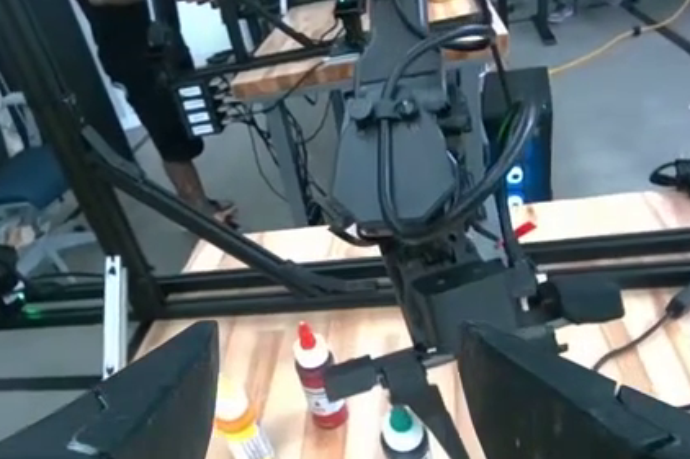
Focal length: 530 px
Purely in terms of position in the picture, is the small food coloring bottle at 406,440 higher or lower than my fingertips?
In the picture, the small food coloring bottle at 406,440 appears lower than the fingertips.

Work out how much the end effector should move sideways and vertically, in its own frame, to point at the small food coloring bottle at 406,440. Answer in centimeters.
Move 6.4 cm right and 19.7 cm down.

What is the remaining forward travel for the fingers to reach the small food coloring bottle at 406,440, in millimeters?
210 mm along the approach axis.

